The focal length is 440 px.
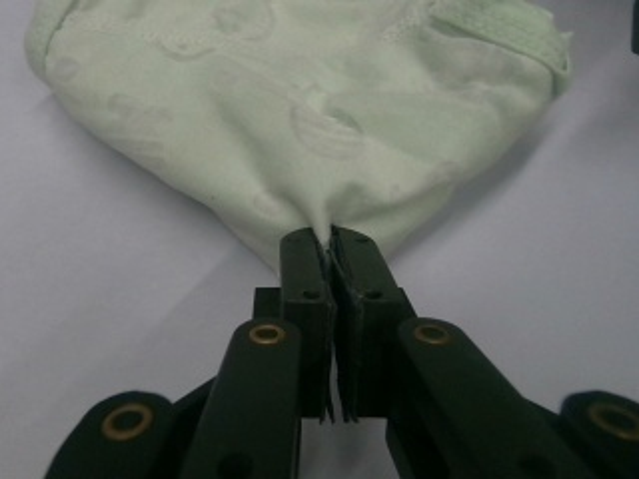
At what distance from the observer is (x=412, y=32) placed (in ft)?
0.404

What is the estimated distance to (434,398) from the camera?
59 millimetres

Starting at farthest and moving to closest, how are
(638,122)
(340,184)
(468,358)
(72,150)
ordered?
(638,122) > (72,150) > (340,184) > (468,358)

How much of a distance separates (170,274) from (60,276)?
30 millimetres

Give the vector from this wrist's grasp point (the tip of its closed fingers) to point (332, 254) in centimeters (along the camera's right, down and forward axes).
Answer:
(0.3, -0.4, -2.2)

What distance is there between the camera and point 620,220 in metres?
0.136

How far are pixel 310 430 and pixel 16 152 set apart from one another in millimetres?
119

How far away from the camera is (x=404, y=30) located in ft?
0.409

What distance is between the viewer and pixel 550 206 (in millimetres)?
135

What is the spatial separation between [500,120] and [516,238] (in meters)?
0.036

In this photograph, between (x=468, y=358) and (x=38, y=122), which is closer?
(x=468, y=358)

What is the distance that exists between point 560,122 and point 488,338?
0.265 feet

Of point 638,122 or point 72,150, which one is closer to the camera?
point 72,150

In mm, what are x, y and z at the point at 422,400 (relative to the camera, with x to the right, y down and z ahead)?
(14, 22, 62)

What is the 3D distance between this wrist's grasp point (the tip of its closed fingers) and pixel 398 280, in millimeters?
22

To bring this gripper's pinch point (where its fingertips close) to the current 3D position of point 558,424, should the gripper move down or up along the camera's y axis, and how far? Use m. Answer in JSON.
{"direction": "down", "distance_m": 0.017}

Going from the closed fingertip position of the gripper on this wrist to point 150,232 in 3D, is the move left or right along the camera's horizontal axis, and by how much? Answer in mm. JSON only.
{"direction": "left", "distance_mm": 47}

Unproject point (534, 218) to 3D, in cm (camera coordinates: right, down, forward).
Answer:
(6.3, -0.6, 13.3)

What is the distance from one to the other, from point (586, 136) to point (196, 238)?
0.129m

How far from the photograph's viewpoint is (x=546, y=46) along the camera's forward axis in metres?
0.113

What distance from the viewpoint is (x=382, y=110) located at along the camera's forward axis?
0.110 m

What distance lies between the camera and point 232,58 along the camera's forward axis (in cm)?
11.3

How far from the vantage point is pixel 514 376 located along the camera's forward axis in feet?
0.375

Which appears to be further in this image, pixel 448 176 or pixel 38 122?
pixel 38 122

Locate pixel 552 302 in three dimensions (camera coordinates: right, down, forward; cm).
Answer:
(6.2, 1.7, 12.3)

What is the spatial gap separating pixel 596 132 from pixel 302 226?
11.2 cm

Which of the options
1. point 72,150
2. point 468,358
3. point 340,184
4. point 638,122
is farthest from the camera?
point 638,122
